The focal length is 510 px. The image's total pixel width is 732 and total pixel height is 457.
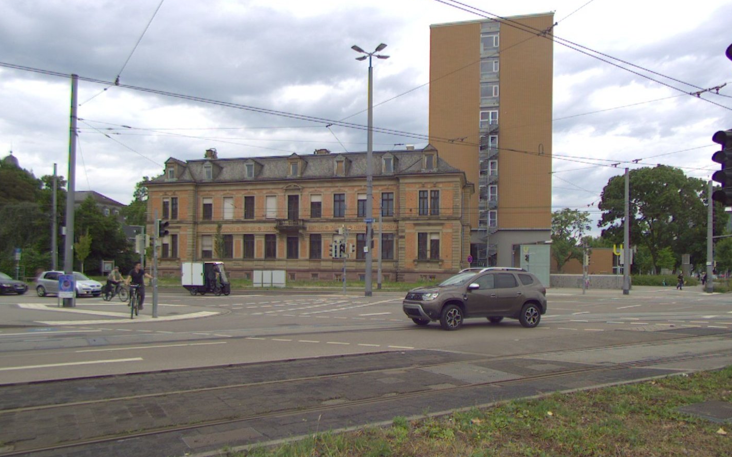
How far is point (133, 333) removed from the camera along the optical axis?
1104 cm

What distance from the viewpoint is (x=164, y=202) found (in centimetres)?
5844

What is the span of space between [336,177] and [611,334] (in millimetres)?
44183

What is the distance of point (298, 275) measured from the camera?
52636 mm

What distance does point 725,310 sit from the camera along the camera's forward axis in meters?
19.8

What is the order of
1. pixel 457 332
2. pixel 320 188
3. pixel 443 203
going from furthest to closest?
1. pixel 320 188
2. pixel 443 203
3. pixel 457 332

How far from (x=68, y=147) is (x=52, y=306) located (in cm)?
648

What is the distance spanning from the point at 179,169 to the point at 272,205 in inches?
491

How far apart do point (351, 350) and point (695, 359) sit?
19.1 feet

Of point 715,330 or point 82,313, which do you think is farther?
point 82,313

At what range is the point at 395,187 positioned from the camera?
53.1m

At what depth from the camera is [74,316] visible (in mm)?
14907

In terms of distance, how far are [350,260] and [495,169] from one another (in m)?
34.0

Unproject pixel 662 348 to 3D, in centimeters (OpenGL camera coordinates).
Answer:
(579, -226, -1003)

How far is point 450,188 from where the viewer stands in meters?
51.1

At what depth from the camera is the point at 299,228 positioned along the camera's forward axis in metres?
54.4

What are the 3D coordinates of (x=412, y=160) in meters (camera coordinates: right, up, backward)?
(4.72, 6.66, -53.19)

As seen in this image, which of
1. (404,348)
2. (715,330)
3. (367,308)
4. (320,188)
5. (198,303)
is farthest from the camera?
(320,188)

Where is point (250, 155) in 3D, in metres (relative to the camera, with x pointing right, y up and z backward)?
(-13.54, 8.23, -60.08)

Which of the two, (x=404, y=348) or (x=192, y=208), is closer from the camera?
(x=404, y=348)

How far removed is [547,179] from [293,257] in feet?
136

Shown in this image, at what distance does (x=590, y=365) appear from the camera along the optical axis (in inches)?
321

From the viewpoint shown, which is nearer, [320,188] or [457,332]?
[457,332]
